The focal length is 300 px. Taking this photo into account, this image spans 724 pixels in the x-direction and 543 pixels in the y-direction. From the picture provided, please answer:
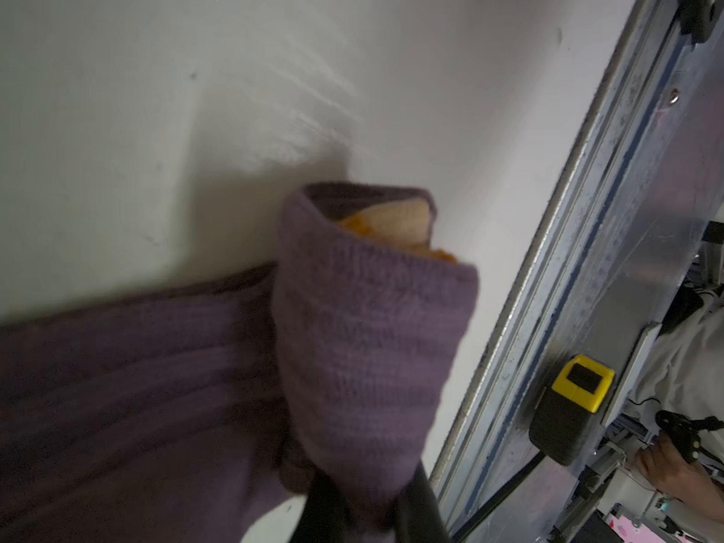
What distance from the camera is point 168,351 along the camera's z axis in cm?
6.7

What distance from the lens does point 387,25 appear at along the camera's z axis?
7.5cm

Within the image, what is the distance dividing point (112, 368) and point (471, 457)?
215mm

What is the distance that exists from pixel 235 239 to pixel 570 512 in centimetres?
81.0

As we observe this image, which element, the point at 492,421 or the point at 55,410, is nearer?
the point at 55,410

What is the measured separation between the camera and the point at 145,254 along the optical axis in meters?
0.064

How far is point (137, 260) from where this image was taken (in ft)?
0.209

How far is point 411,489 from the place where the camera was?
0.219ft

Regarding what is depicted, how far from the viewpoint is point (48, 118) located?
0.050 meters

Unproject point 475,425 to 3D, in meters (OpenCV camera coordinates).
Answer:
(0.074, 0.093, 0.194)

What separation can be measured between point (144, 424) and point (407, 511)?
59 mm

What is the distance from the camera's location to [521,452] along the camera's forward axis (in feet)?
0.846

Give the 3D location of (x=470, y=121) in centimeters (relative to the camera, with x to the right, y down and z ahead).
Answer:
(3.7, -4.8, 10.2)

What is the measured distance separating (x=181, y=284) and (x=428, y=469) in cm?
17.4

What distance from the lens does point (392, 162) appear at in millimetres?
90

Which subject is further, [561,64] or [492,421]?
[492,421]

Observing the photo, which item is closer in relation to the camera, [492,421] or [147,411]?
[147,411]
